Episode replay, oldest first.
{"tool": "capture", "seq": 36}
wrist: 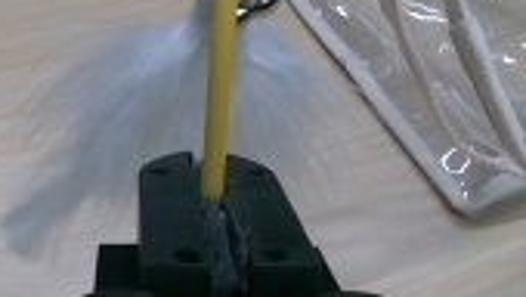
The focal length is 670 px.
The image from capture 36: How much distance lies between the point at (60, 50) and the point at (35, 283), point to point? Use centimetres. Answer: It's about 14.6 centimetres.
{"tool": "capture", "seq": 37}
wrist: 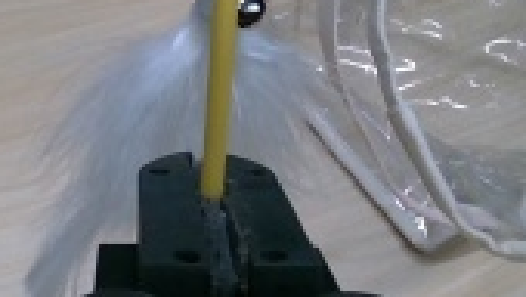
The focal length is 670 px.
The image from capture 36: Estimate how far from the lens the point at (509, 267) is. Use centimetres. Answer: The point at (509, 267) sits about 32.8 centimetres away.
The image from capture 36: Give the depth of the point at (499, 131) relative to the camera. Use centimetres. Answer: Roughly 22.6 centimetres from the viewpoint.
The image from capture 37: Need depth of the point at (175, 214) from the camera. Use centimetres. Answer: Its depth is about 9.4 centimetres.
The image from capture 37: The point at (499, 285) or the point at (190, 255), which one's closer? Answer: The point at (190, 255) is closer.
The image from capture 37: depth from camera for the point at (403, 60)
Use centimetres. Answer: Around 46.6 centimetres.
